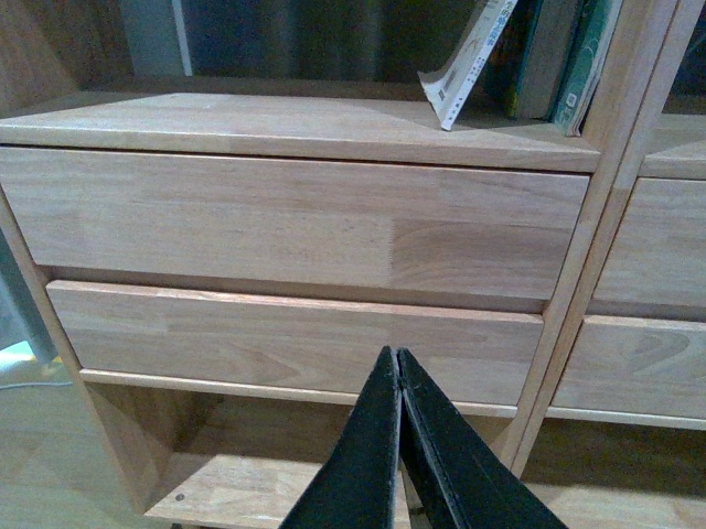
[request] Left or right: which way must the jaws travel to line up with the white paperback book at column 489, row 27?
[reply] right
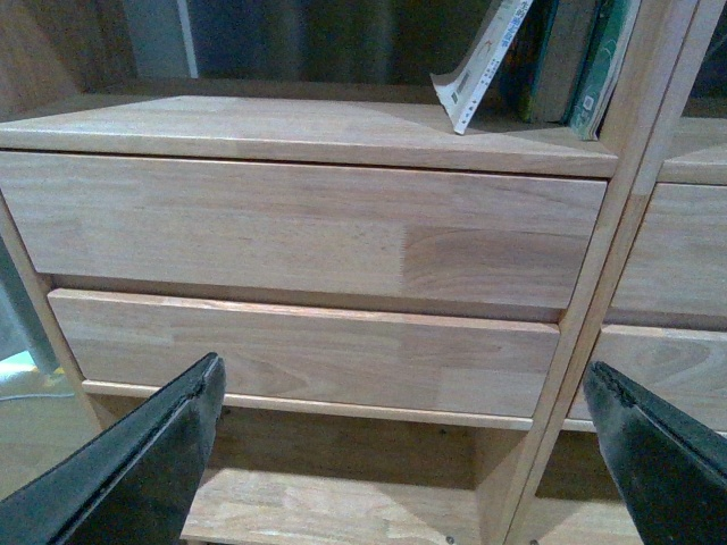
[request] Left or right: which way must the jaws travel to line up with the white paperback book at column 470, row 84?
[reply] right
